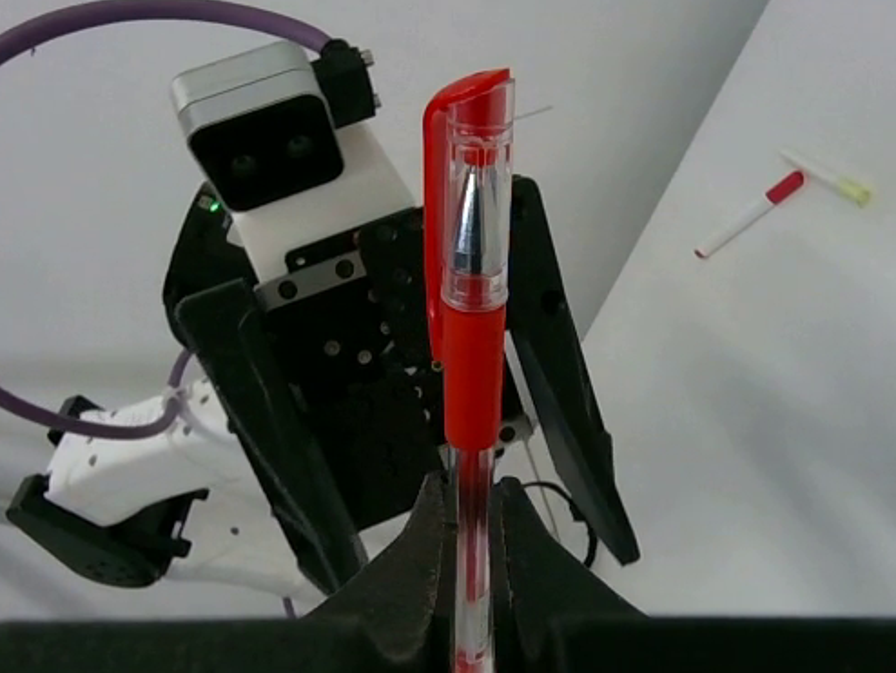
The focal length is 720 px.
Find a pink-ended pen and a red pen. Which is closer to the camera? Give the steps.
Pink-ended pen: at (793, 180), depth ≈ 56.9 cm
Red pen: at (470, 113), depth ≈ 10.2 cm
Comparison: 10.2 < 56.9
Closer: red pen
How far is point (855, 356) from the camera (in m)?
0.46
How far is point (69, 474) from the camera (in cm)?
44.2
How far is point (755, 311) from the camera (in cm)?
57.1
